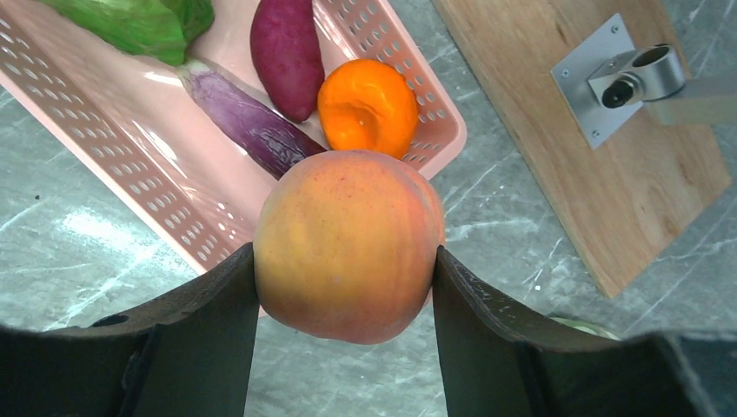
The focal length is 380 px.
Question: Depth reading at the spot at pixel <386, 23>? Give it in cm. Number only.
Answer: 25.6

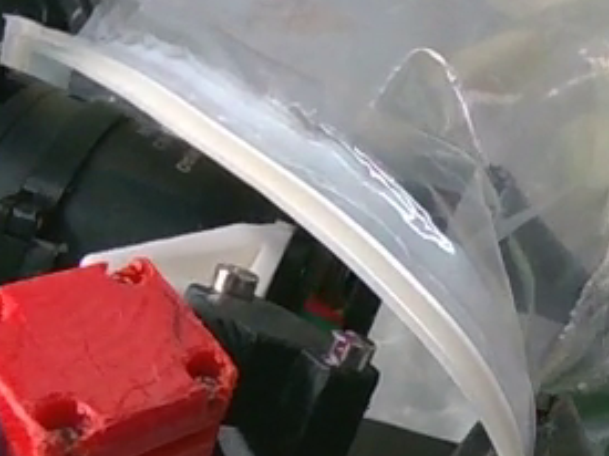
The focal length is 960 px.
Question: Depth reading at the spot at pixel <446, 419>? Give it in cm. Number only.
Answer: 30.1

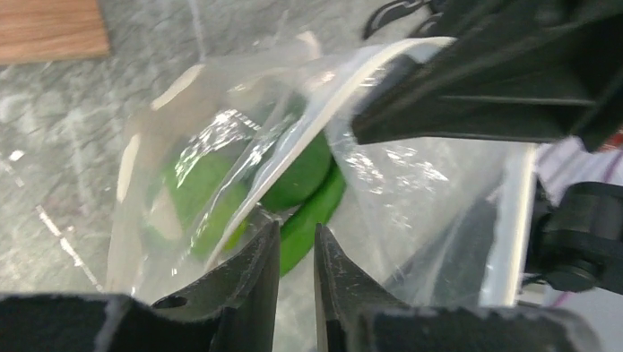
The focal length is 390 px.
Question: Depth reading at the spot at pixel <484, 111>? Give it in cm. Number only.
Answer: 14.5

